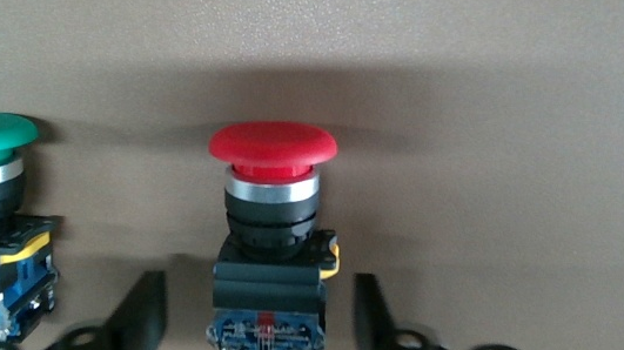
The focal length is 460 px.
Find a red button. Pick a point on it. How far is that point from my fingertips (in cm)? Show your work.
Where the fingertips would meet: at (263, 295), depth ≈ 16.4 cm
Red button: at (270, 152), depth ≈ 13.1 cm
Ahead = object depth - fingertip depth = 13.1 - 16.4 = -3.3 cm
Right of the fingertips ≈ 0.4 cm
Down from the fingertips ≈ -5.3 cm
Distance = √(ahead² + right² + down²) = √((-3.3)² + 0.4² + (-5.3)²) = 6.3 cm
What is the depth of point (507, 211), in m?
0.157
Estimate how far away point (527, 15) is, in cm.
14.6
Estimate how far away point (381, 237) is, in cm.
16.2
